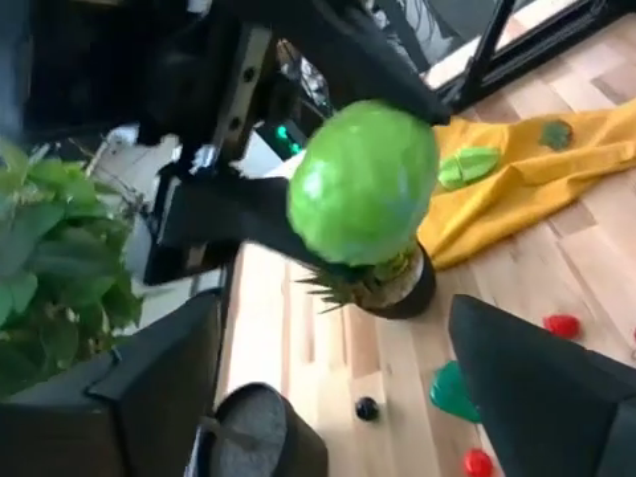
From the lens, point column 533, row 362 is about 76 mm away.
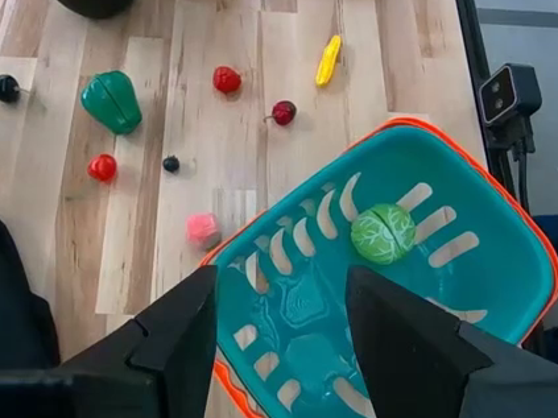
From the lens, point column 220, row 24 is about 453 mm away.
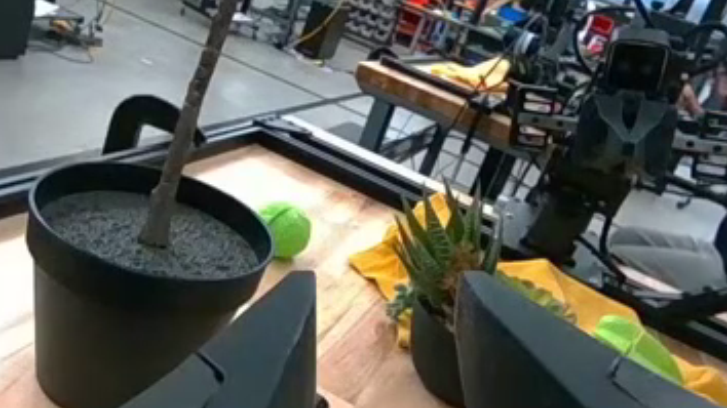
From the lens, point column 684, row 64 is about 577 mm away.
